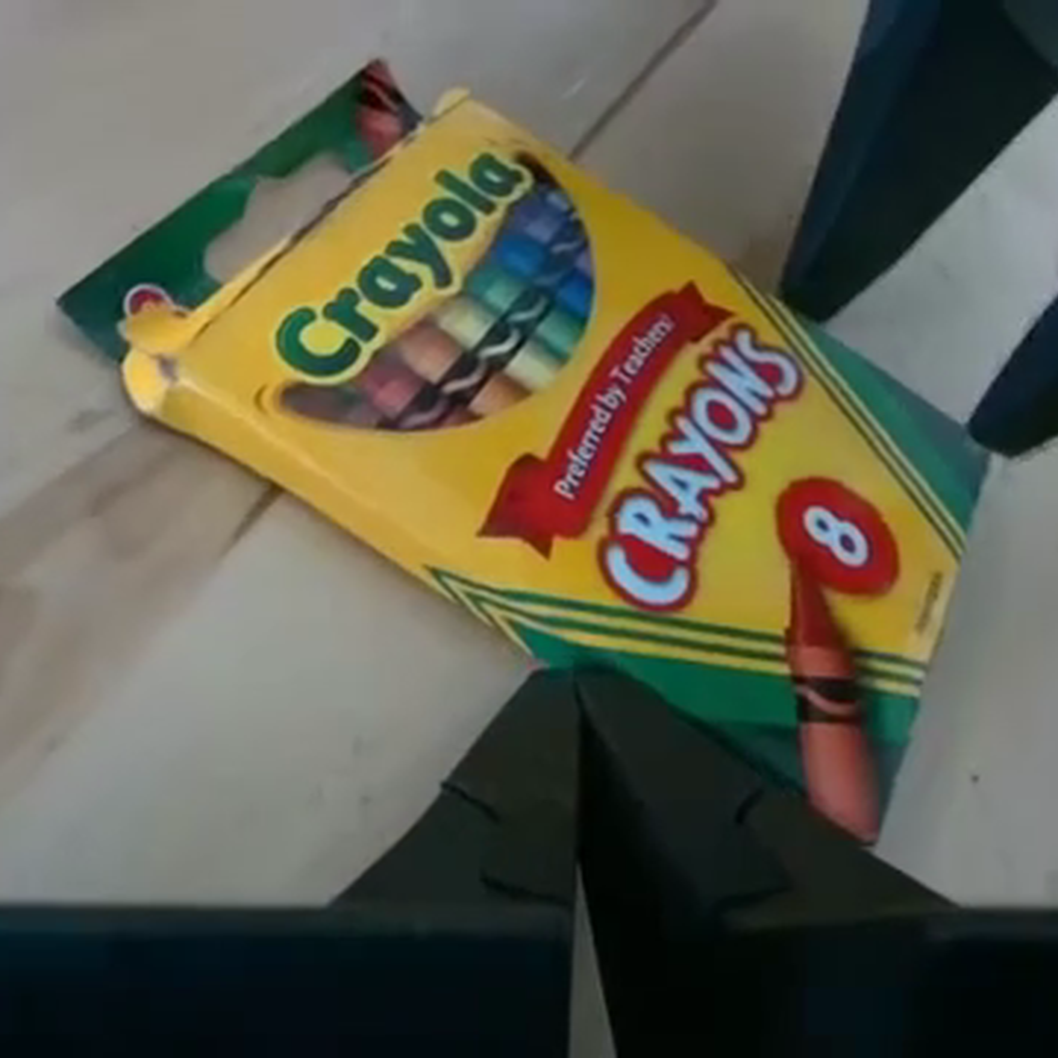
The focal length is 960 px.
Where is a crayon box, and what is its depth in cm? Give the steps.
Position in the image: (489, 365)
Opposite edges: (205, 192), (933, 646)
Apparent span = sqrt((933 - 205)^2 + (646 - 192)^2) = 858 px
Actual span ≈ 10.9 cm
Distance from the camera = focal length * actual span / apparent span = 960 * 10.9 / 858 = 12.2 cm
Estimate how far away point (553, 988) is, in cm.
3.6
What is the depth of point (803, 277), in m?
0.141
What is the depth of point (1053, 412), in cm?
11.4
